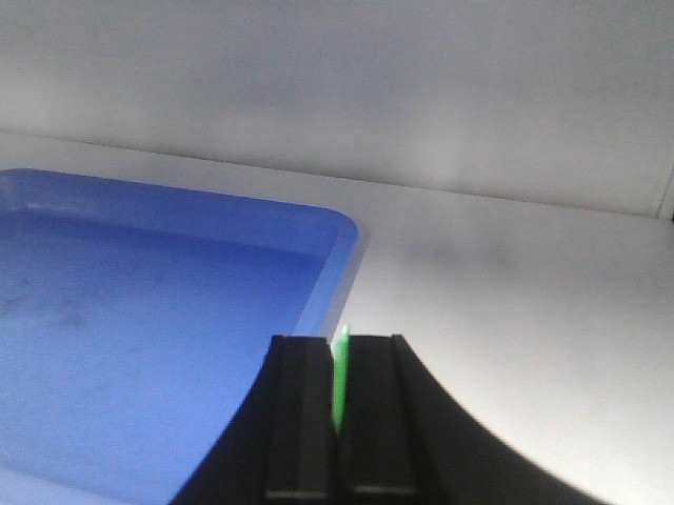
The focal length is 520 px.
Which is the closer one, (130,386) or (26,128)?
(130,386)

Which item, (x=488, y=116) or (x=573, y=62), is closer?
(x=573, y=62)

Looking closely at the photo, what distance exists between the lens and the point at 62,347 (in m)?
0.309

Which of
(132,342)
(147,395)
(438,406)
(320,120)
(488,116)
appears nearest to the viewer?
(438,406)

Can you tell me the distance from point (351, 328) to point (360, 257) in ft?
0.285

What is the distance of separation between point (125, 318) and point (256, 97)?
0.281 metres

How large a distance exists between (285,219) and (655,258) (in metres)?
0.296

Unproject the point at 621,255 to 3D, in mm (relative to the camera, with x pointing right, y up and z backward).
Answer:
(229, -16, -422)

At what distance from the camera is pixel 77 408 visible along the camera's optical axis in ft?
0.882

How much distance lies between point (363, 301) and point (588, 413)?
148mm

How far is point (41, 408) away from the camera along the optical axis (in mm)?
269

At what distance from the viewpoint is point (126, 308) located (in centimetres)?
34.1

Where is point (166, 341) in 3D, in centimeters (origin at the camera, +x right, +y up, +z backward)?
(-10.2, -6.4, -31.4)

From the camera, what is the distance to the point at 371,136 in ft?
1.693

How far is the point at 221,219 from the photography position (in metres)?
0.411

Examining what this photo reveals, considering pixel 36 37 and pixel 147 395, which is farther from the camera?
pixel 36 37

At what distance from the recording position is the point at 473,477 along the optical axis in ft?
0.217

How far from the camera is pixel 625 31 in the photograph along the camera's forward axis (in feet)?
1.376

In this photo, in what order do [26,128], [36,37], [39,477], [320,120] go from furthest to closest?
1. [26,128]
2. [36,37]
3. [320,120]
4. [39,477]

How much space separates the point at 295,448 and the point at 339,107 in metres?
0.461

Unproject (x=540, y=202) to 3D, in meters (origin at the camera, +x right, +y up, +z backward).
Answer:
(0.196, 0.031, -0.503)

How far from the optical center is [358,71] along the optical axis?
48.8 cm

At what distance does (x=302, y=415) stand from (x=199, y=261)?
1.045 ft
